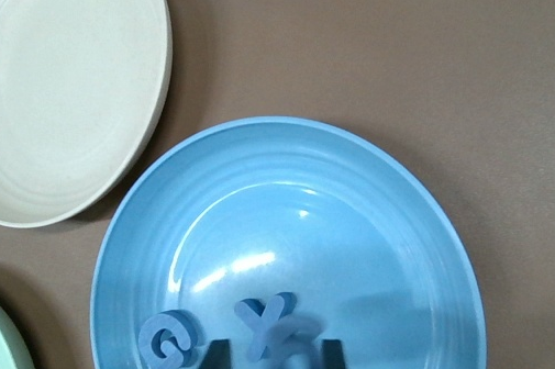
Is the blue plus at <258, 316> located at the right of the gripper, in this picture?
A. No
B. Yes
A
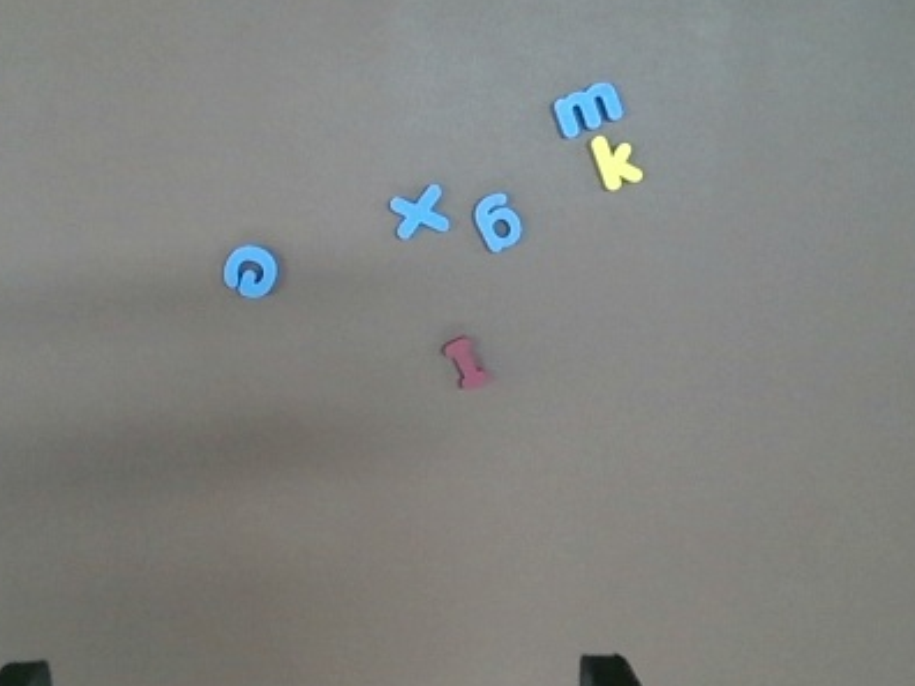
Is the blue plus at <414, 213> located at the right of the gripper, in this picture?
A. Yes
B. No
A
